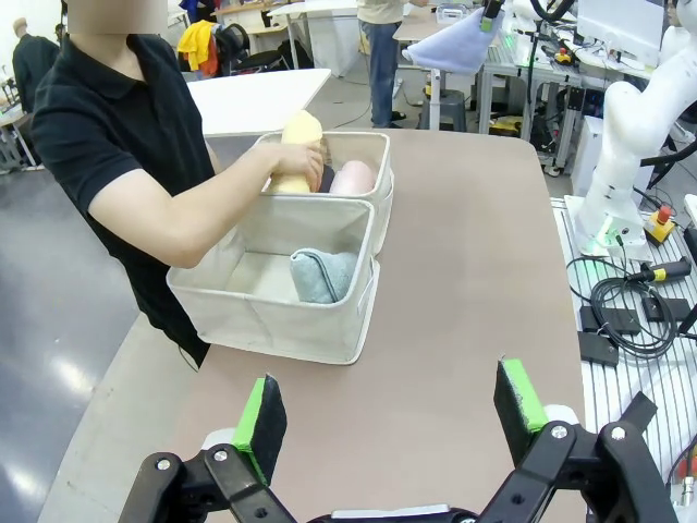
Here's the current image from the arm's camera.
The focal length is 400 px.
Where along the depth axis is the surface at 478,355, counting from the camera in cm? Say it as you would aloud. fifty-seven centimetres
Kindly provide the distance between the surface at 563,167 and the surface at 489,221. (Unit: cm) Say it as you would aloud. one hundred ninety-nine centimetres
Tell me by how much the surface at 402,299 is farther from the camera than the surface at 622,451. (Unit: cm) Say it as you would aloud. fifty-eight centimetres
Depth of the surface at 489,221 from the viewer in cm? Say it as you would aloud. seventy-six centimetres
Is the camera more than 400 centimetres away from the surface at 216,83? Yes or no? no
Give the depth of the surface at 357,192 relative to the camera. (Unit: cm) Say it as you would aloud. seventy-five centimetres
What's the camera's distance to the surface at 563,167 in cm? Say it as you would aloud. two hundred twenty-nine centimetres
